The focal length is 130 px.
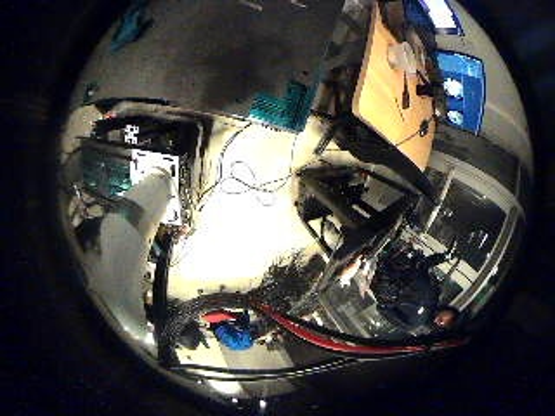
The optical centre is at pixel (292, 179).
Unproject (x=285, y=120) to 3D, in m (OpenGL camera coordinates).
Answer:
(-0.019, 0.104, -0.233)

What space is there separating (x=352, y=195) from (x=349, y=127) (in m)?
0.881

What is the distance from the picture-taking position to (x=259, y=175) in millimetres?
1096

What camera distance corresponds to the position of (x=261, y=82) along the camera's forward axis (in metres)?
0.180

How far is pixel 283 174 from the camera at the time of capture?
1.199 m

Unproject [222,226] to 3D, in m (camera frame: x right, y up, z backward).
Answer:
(-0.714, -0.499, -1.132)

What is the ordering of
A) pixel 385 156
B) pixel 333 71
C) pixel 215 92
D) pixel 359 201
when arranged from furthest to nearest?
pixel 359 201
pixel 333 71
pixel 385 156
pixel 215 92

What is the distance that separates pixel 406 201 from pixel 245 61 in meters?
1.118

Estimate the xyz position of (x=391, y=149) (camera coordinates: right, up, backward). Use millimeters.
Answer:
(420, 113, -483)

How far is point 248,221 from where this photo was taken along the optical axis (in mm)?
1242

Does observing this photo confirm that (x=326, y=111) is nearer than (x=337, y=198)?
No

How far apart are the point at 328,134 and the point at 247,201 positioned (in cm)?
98.1

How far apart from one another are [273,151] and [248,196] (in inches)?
18.46

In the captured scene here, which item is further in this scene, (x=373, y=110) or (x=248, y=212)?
(x=248, y=212)

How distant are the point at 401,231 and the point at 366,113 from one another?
3.755ft

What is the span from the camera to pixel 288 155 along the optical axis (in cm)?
115.3

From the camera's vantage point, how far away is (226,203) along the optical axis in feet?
3.529

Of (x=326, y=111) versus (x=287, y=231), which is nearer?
(x=326, y=111)

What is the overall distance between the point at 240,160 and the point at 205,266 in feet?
4.706

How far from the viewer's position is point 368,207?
1.335 metres

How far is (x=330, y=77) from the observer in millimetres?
1010

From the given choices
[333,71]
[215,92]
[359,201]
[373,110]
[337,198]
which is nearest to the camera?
[215,92]

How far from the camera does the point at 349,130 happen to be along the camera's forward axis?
814 mm
